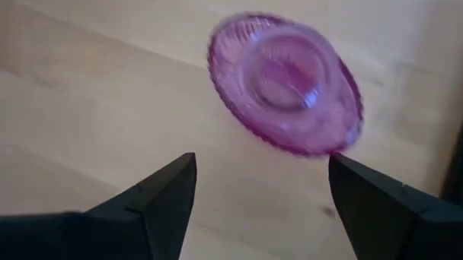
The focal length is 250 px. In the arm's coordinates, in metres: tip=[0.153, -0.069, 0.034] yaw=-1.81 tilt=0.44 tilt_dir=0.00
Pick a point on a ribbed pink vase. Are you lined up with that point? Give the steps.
Ribbed pink vase: at (283, 80)
Spot straight below the gripper: (267, 155)
Gap right in the image ≈ 0.007 m
Gap up in the image ≈ 0.031 m
Image right, in the arm's axes = (cos(yaw), sin(yaw)) = (cos(-1.81), sin(-1.81)) = (-0.237, -0.972)
Image up, in the arm's axes = (-sin(yaw), cos(yaw)) = (0.972, -0.237)
Move = gap right · image right + gap up · image up = 0.007 · (-0.237, -0.972) + 0.031 · (0.972, -0.237) = (0.028, -0.014) m
Goal = tip + move = (0.153, -0.069) + (0.028, -0.014) = (0.181, -0.083) m
Length of the move = √(0.028² + (-0.014)²) = 0.031 m
Lined up (within 0.02 m)? 0.031 ≥ 0.02, so no
